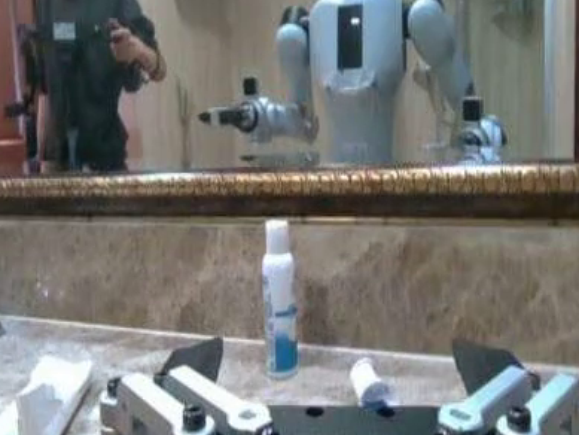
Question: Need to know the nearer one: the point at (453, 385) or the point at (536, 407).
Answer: The point at (536, 407)

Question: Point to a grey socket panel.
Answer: Not found

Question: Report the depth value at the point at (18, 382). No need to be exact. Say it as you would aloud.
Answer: Sixty-three centimetres

